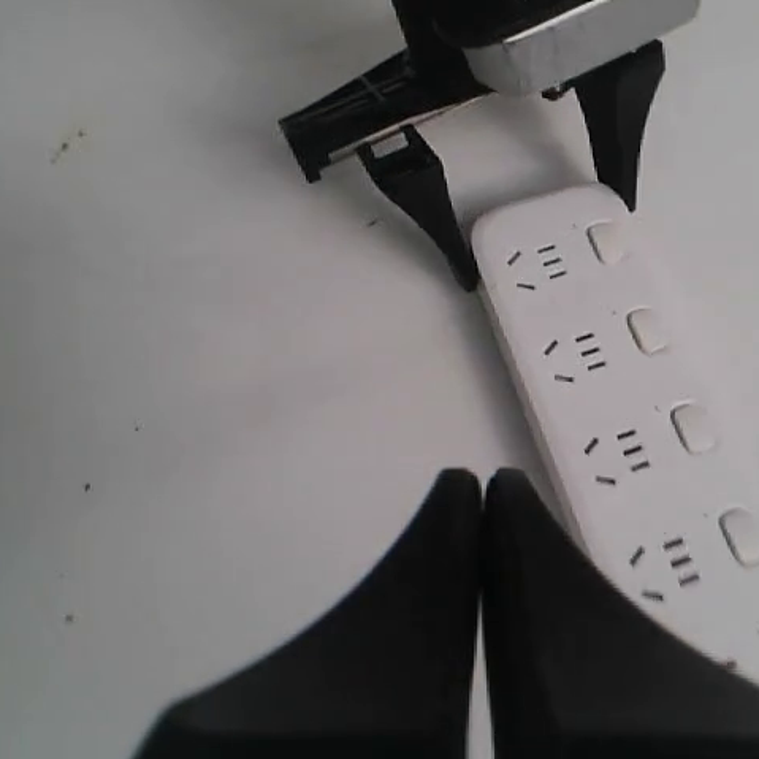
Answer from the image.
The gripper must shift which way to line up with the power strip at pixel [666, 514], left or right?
right
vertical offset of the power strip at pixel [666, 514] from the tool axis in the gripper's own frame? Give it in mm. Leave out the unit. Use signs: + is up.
-89
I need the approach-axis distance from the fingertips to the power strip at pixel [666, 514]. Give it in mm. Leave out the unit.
152
